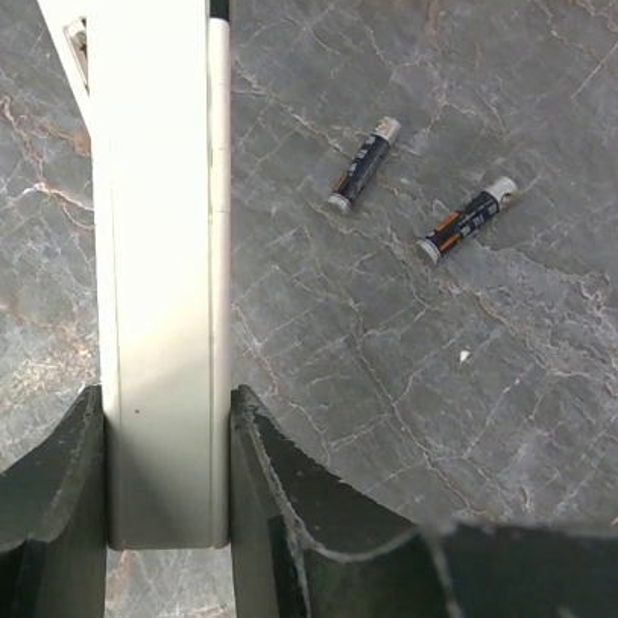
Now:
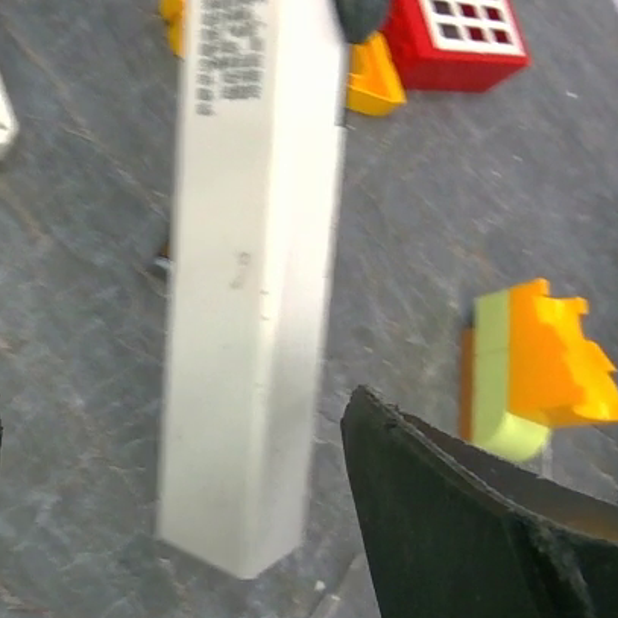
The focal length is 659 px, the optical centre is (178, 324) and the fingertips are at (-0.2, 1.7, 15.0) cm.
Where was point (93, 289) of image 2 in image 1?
[269, 237]
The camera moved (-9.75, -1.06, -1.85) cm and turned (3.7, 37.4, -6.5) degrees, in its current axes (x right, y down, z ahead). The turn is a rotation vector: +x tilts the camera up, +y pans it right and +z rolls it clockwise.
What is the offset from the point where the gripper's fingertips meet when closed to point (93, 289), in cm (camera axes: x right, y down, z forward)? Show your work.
In image 1: (269, 237)
Lens distortion: small
With the camera's turn undone = (269, 237) rotated by (-3.7, -37.4, 6.5) degrees = (-185, 258)
Disparity in x = -185 - 93 = -278 px
Pixels from centre = -185 - 178 = -363 px
Depth = (focal length × move right - pixels from centre × move ahead) / disparity = (659 × (-9.75) - (-363) × (-1.85)) / (-278) = (-6425.25 - 671.55) / (-278) = -7096.8 / (-278) = 25.5 cm
Right of the camera = (x - centre x) × depth / focal length = (93 - 178) × 25.5 / 659 = -3.3 cm
Down from the camera = (y - centre y) × depth / focal length = (289 - 324) × 25.5 / 659 = -1.4 cm
From the fingertips = (right, down, depth) - fingertips = (-3.3, -1.4, 25.5) - (-0.2, 1.7, 15.0) = (-3.1, -3.1, 10.5) cm
Between the fingers? no
